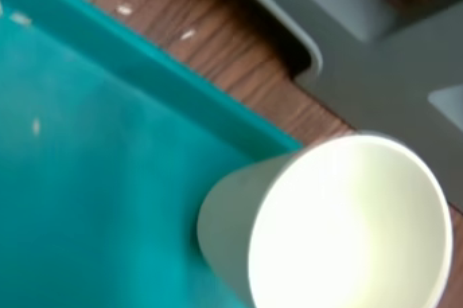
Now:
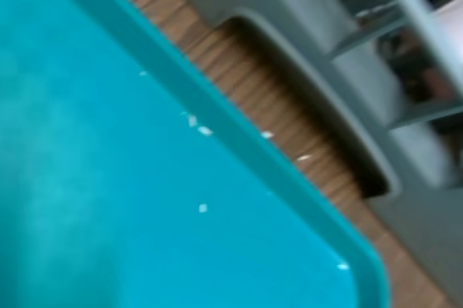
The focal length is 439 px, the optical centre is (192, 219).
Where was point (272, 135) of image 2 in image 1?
[132, 9]
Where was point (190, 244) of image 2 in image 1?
[29, 177]
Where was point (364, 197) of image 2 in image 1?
[291, 75]
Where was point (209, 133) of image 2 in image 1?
[26, 21]
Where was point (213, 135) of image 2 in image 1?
[31, 22]
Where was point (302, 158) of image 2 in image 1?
[186, 34]
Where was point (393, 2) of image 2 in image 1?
out of view
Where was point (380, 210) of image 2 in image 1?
[315, 90]
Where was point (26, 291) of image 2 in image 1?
out of view
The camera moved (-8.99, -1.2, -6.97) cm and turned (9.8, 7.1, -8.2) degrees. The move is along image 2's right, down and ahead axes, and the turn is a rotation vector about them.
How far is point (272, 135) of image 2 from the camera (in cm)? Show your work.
Same point in image 1: (132, 9)
Lens distortion: small
Without the rotation = (132, 9) rotated by (-9.8, -7.1, 8.2) degrees = (106, 82)
Disparity in x = 106 − 272 = -166 px
Pixels from centre = 106 − 192 = -86 px
Depth = (focal length × move right − pixels from centre × move ahead) / disparity = (439 × (-8.99) − (-86) × (-6.97)) / (-166) = (-3946.61 − 599.42) / (-166) = -4546.03 / (-166) = 27.4 cm
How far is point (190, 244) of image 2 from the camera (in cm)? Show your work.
Same point in image 1: (29, 177)
Lens distortion: small
Without the rotation = (29, 177) rotated by (-9.8, -7.1, 8.2) degrees = (-32, 224)
Disparity in x = -32 − 190 = -222 px
Pixels from centre = -32 − 192 = -224 px
Depth = (focal length × move right − pixels from centre × move ahead) / disparity = (439 × (-8.99) − (-224) × (-6.97)) / (-222) = (-3946.61 − 1561.28) / (-222) = -5507.89 / (-222) = 24.8 cm
